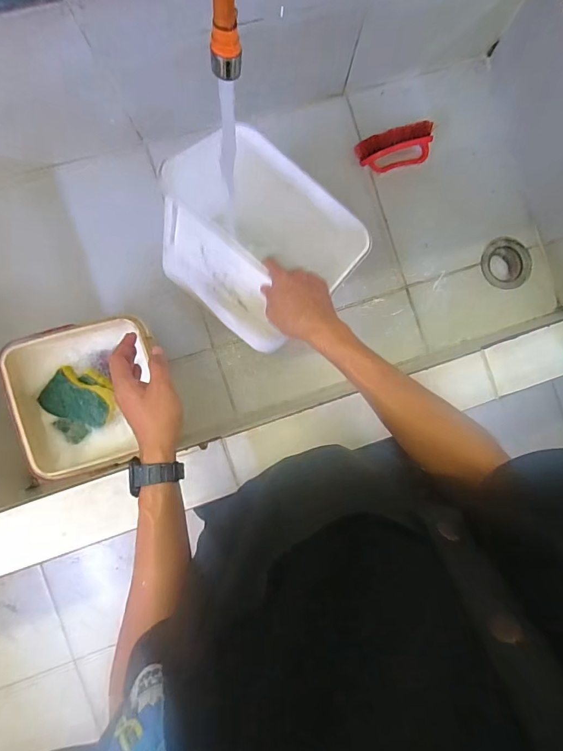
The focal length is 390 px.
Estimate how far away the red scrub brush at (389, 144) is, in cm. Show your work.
Opposite edges: (356, 158), (433, 138)
Real span across the line of sight ≈ 15.2 cm
Apparent span = √((433 − 356)² + (158 − 138)²) = 80 px
Depth = focal length × real span ÷ apparent span = 390 × 15.2 ÷ 80 = 74.1 cm
